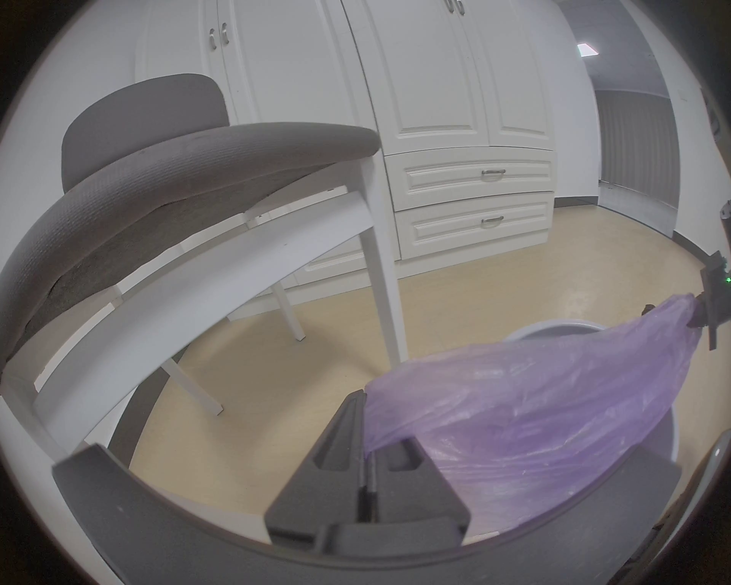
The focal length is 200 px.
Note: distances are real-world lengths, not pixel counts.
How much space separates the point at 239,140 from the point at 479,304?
0.644 meters

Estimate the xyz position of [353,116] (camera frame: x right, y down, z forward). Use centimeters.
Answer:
(-3.4, -51.7, 45.6)

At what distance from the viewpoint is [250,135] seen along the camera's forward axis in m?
0.074

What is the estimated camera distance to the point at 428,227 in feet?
2.200

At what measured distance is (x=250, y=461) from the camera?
0.297 m

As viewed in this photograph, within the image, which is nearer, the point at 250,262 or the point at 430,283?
the point at 250,262

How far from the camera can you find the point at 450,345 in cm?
46.6

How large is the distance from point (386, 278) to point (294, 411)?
0.377 m

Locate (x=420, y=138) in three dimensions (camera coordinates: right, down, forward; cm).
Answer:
(17.3, -48.2, 50.3)

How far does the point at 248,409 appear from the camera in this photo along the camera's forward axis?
0.411 metres

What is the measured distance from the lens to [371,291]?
75.5 cm

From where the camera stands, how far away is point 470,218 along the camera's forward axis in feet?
2.176

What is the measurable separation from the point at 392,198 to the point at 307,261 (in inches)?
21.97

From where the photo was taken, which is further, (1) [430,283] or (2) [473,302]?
(1) [430,283]

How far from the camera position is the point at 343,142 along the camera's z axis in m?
0.119

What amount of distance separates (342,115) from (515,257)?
0.844m

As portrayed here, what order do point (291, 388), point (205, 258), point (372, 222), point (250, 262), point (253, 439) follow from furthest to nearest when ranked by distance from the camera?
point (291, 388) → point (253, 439) → point (372, 222) → point (250, 262) → point (205, 258)

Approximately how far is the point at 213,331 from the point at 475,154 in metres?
1.269

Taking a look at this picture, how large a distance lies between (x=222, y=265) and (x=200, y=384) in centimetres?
69.9

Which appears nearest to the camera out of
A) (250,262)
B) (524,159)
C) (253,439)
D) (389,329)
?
(250,262)

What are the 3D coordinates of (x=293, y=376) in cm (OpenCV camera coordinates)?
(-18.8, 22.1, 48.1)

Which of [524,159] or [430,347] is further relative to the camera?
[524,159]

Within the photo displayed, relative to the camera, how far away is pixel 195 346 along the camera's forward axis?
691 millimetres
